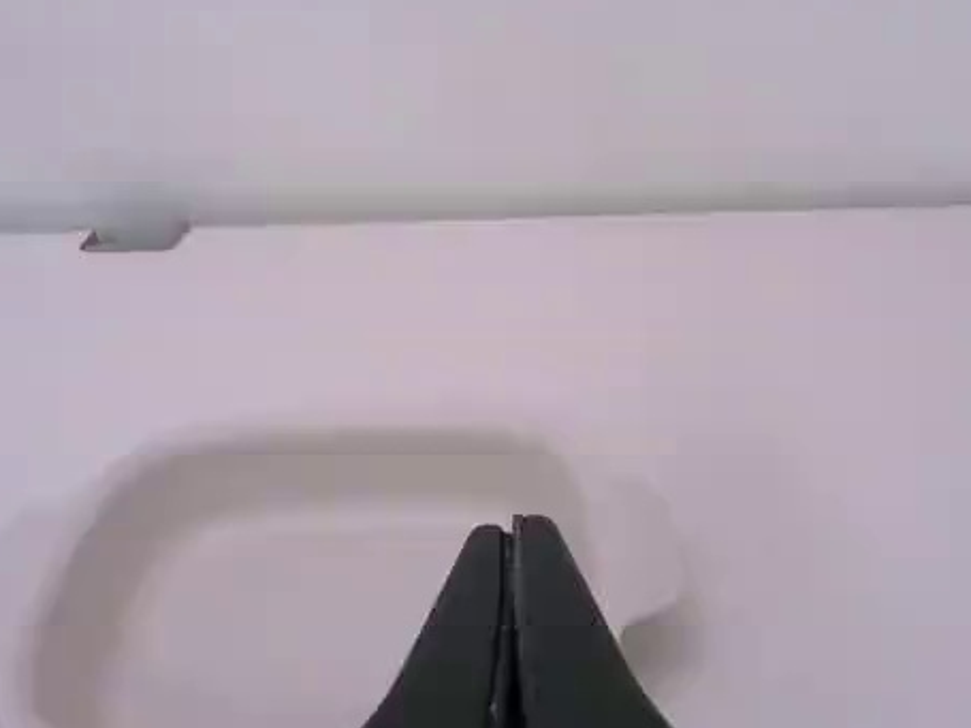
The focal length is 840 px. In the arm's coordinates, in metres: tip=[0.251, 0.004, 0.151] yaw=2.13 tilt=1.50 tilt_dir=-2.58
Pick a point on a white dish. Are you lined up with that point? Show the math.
White dish: pixel (316, 453)
Going straight down, the gripper lands: below the image
Error right in the image ≈ -0.084 m
Error up in the image ≈ 0.197 m
Image right, in the arm's axes = (cos(yaw), sin(yaw)) = (cos(2.13), sin(2.13)) = (-0.531, 0.848)
Image up, in the arm's axes = (-sin(yaw), cos(yaw)) = (-0.848, -0.531)
Move = error right × image right + error up × image up = -0.084 × (-0.531, 0.848) + 0.197 × (-0.848, -0.531) = (-0.122, -0.176) m
New position = tip + move = (0.251, 0.004) + (-0.122, -0.176) = (0.129, -0.172) m
Length of the move = √((-0.122)² + (-0.176)²) = 0.214 m
Lined up (within 0.02 m)? 0.214 ≥ 0.02, so no
